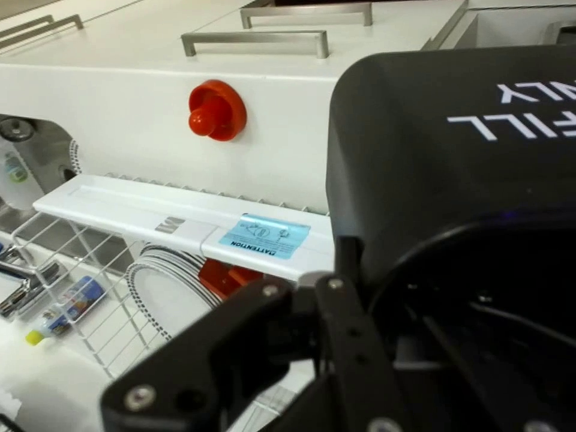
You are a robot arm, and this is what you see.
Of pixel (x=14, y=333) and the blue label seen at (x=266, y=236), which lies nearer to the camera?
a) the blue label seen at (x=266, y=236)
b) pixel (x=14, y=333)
a
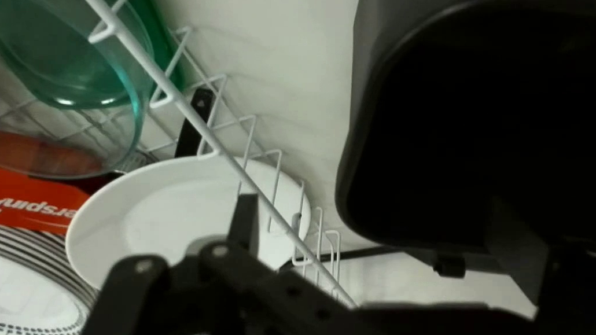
Of pixel (x=62, y=283) and pixel (x=323, y=40), which lies nearer to the camera?
a) pixel (x=62, y=283)
b) pixel (x=323, y=40)
b
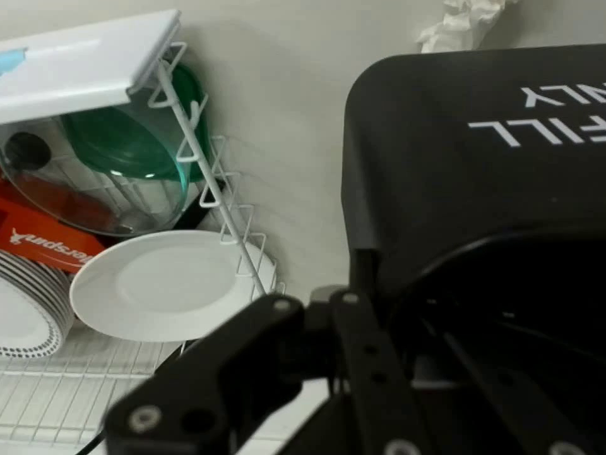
Of pixel (x=141, y=291) and the wad seen at (x=460, y=28), which lies nearer to the camera?
a) pixel (x=141, y=291)
b) the wad seen at (x=460, y=28)
b
